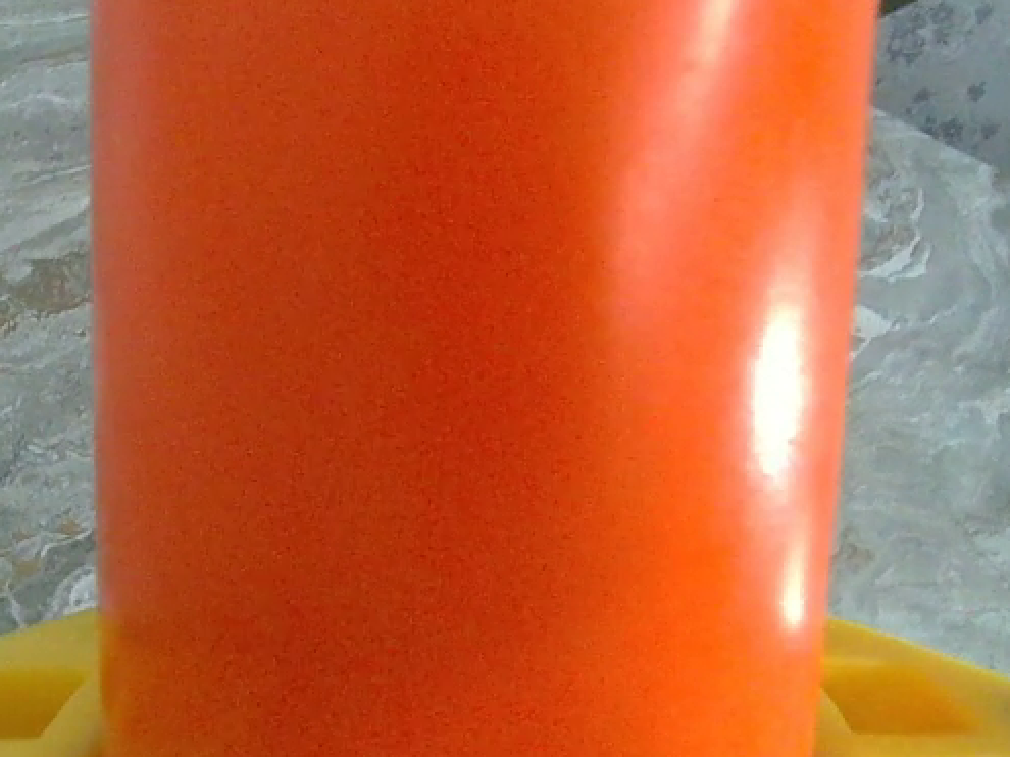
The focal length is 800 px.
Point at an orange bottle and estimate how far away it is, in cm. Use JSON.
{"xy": [482, 123], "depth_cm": 4.4}
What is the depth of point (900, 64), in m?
0.577
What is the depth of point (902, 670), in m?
0.066
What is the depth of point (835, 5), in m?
0.049
